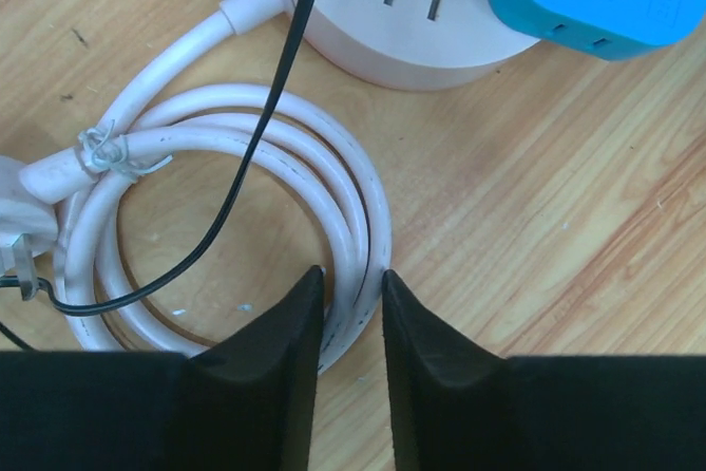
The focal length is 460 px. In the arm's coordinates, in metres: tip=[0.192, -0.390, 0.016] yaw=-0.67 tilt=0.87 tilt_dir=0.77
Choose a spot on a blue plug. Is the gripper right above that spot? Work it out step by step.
Blue plug: pixel (612, 11)
Going straight down, the gripper lands at: (353, 278)
Gap right in the picture ≈ 0.058 m
Gap up in the picture ≈ 0.074 m
Picture right, in the arm's axes = (cos(yaw), sin(yaw)) = (cos(-0.67), sin(-0.67)) = (0.784, -0.621)
Picture up, in the arm's axes = (-sin(yaw), cos(yaw)) = (0.621, 0.784)
Move = gap right × picture right + gap up × picture up = 0.058 × (0.784, -0.621) + 0.074 × (0.621, 0.784) = (0.091, 0.022) m
Goal = tip + move = (0.192, -0.390) + (0.091, 0.022) = (0.283, -0.368) m
Length of the move = √(0.091² + 0.022²) = 0.094 m
Lined up (within 0.02 m)? 0.094 ≥ 0.02, so no
